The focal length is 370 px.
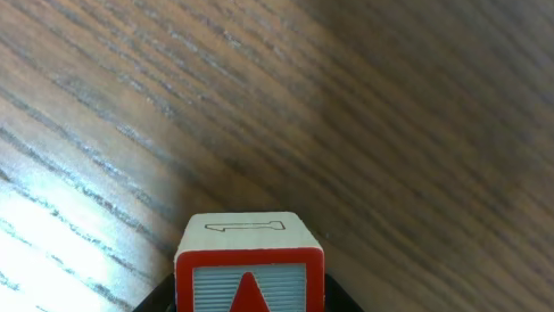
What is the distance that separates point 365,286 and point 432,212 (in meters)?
0.03

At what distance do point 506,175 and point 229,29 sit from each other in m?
0.10

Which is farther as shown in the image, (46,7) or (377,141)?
(377,141)

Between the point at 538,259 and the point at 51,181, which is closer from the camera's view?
the point at 51,181

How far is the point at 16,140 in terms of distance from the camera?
8.8 cm

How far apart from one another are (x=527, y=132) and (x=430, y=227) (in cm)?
4.2

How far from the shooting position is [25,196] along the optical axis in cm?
9.0

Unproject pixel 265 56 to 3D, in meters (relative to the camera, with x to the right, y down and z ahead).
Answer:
(-0.003, -0.027, 0.101)

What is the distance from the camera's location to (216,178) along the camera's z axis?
0.10 meters

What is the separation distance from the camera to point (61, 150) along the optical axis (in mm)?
91

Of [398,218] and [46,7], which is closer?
[46,7]

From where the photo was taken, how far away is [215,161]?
100 mm

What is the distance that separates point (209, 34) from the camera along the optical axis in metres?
0.10

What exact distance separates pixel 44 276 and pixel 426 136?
4.49 inches

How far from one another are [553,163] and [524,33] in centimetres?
4.2

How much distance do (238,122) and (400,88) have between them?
0.158ft

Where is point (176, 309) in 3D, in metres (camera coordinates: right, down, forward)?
(-0.020, 0.030, 0.071)

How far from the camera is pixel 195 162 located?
0.10 metres

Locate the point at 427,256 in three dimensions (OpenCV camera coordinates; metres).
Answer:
(0.046, 0.031, 0.117)

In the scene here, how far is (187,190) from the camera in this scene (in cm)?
9.9

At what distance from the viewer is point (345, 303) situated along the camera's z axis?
76 millimetres
